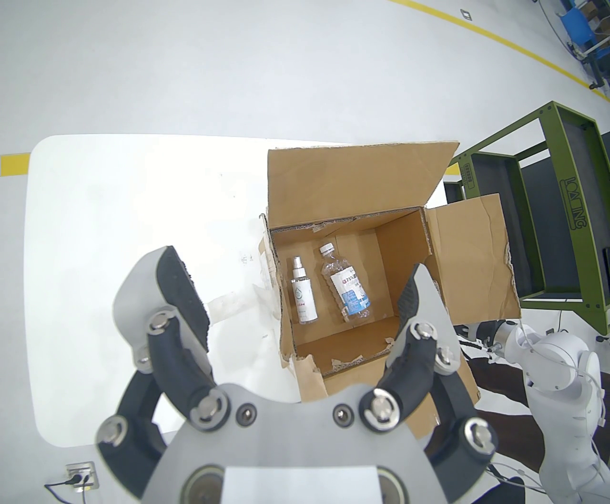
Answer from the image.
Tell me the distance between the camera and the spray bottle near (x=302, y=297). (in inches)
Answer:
18.4 inches
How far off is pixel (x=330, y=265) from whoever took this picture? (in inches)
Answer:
19.5 inches
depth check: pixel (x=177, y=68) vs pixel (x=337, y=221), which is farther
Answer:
Pixel (x=177, y=68)
